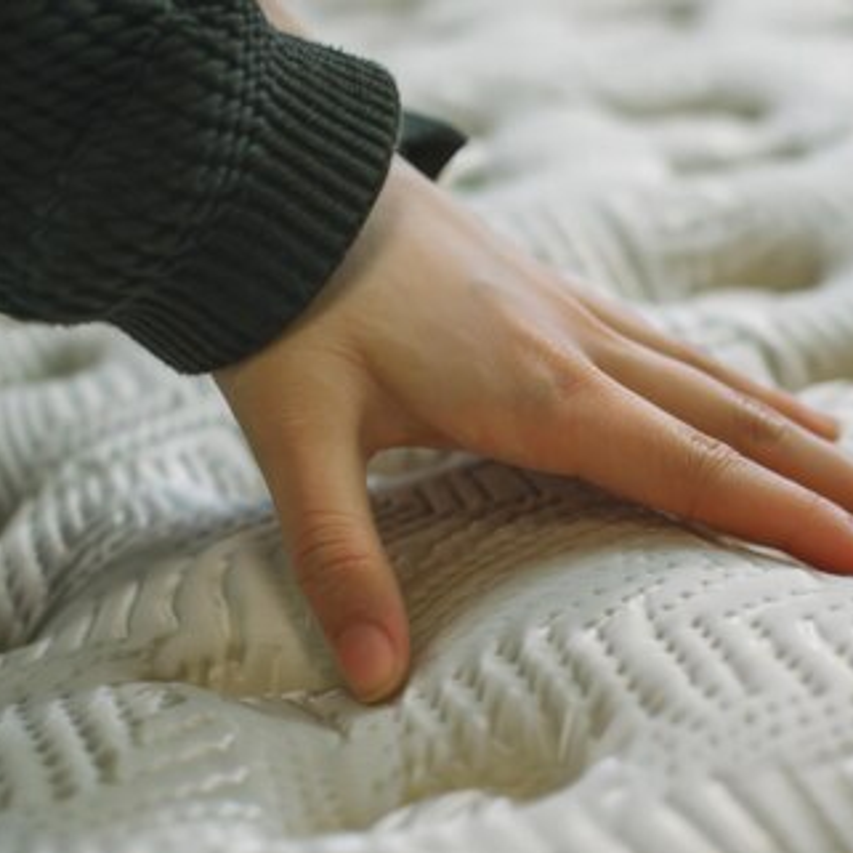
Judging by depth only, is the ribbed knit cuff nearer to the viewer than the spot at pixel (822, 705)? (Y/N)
N

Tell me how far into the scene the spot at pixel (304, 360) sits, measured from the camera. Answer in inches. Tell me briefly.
Around 19.5 inches.

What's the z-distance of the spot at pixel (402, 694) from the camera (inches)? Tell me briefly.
The camera is 18.1 inches from the spot at pixel (402, 694).

